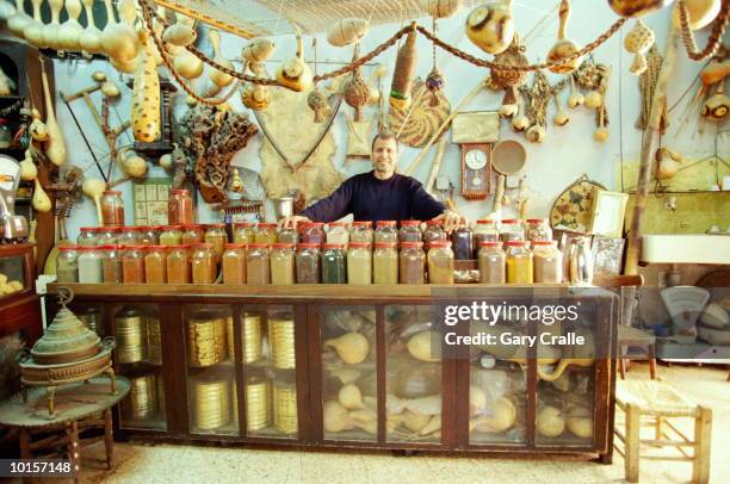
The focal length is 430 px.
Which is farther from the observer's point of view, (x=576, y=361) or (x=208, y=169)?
(x=208, y=169)

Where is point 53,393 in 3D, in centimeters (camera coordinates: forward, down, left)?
(175, 62, 127)

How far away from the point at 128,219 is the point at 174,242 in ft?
7.42

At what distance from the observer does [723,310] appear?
11.2ft

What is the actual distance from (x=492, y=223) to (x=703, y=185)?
104 inches

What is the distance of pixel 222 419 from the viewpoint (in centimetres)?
223

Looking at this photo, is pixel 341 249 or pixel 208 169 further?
pixel 208 169

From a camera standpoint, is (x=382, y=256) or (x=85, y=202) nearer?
(x=382, y=256)

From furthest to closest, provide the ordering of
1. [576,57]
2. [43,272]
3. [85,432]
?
1. [43,272]
2. [85,432]
3. [576,57]

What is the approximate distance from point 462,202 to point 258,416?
2.55m

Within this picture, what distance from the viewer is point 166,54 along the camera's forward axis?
194 cm

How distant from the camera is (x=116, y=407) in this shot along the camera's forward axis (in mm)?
2266

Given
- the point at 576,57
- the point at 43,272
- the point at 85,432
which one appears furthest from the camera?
the point at 43,272

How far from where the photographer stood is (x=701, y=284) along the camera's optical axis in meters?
3.66

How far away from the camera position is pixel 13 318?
2.04m

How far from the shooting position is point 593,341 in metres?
2.00

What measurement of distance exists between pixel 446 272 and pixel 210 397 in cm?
135

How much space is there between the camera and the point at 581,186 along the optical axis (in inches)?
148

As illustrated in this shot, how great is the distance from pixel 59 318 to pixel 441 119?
3.17m

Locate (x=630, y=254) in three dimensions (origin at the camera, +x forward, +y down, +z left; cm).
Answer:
(346, 10, -213)

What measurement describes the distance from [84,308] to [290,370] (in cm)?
113

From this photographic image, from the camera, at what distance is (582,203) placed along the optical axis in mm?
3766

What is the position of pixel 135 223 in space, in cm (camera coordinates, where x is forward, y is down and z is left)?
(412, -18, 219)
